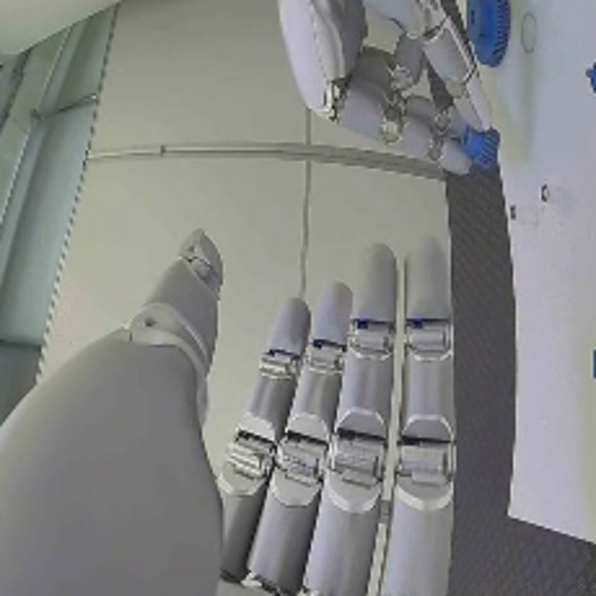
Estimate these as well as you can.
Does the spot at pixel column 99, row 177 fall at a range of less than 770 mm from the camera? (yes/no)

No

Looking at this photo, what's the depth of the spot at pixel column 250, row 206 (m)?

1.14 m

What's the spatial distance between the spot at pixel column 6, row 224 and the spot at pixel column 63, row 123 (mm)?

558 mm

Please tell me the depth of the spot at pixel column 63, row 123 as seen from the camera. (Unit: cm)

159 cm

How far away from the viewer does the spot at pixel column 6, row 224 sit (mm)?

1438 mm

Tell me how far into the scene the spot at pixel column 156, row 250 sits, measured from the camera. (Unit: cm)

111 cm

